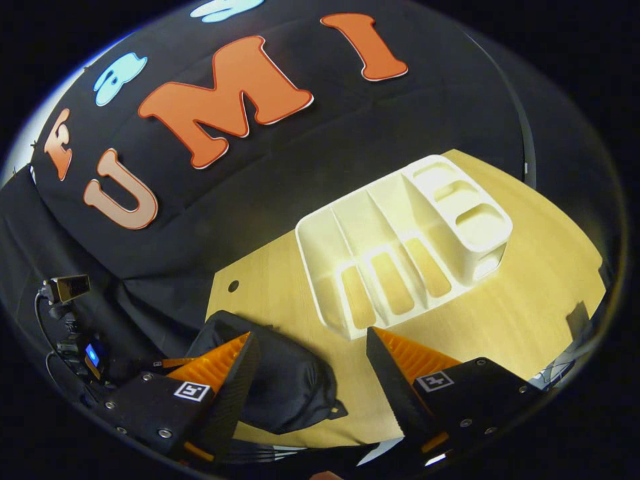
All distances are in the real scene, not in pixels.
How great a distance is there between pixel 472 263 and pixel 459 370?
0.898 ft

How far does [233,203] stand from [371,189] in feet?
1.333

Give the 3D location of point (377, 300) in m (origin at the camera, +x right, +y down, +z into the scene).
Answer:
(0.125, 0.145, 0.434)

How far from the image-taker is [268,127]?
0.441 m

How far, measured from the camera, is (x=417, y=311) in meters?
0.376

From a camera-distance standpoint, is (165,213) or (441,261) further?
(165,213)

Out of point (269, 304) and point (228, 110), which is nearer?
point (228, 110)

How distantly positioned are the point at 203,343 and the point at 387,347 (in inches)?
21.87

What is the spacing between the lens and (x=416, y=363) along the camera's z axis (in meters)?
0.090

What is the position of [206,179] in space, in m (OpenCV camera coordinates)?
(-0.306, -0.191, 0.506)

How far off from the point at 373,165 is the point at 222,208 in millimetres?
482

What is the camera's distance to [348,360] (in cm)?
37.9

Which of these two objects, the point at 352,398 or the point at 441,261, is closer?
the point at 352,398

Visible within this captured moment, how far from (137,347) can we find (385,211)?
41.41 inches

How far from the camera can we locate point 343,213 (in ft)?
1.401

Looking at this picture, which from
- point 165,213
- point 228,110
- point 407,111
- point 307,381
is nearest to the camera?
point 307,381

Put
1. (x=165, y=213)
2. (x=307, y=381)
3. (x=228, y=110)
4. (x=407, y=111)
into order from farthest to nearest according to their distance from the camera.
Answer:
1. (x=165, y=213)
2. (x=407, y=111)
3. (x=228, y=110)
4. (x=307, y=381)

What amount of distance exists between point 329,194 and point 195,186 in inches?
16.04

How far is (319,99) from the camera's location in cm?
40.8

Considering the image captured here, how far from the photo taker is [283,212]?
675 mm

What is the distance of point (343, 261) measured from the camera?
1.680ft

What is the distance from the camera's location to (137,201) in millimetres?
468

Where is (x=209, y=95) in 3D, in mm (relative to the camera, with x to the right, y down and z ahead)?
(-236, -375, 326)
